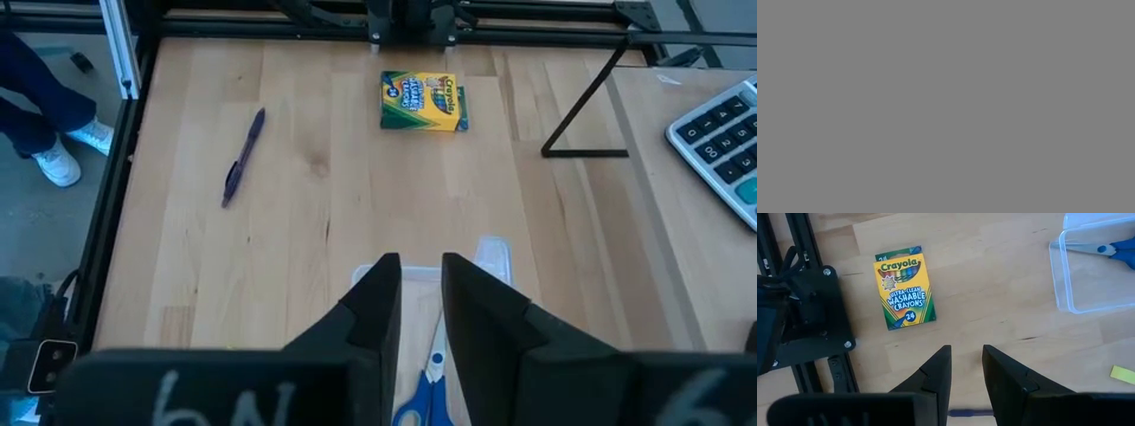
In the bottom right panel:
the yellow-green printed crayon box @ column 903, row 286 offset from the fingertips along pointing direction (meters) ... 0.179
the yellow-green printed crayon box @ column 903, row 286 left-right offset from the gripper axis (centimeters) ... left 7.4
